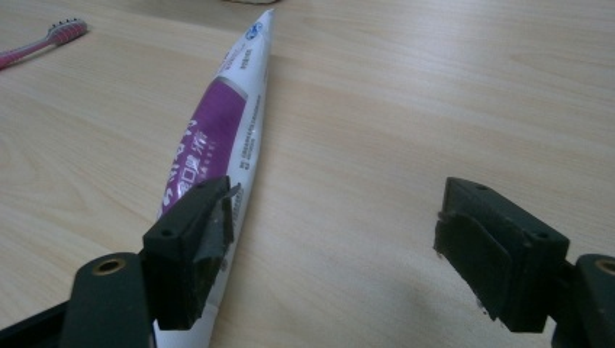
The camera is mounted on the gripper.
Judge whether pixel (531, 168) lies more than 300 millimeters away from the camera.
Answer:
No
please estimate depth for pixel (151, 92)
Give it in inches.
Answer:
Estimated at 8.5 inches.
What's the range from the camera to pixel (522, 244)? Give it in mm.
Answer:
Approximately 64 millimeters.
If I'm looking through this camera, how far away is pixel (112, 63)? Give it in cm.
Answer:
24.3 centimeters or so.
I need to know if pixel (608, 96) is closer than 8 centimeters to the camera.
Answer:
No
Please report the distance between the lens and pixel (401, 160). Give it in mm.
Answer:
The depth is 161 millimeters.
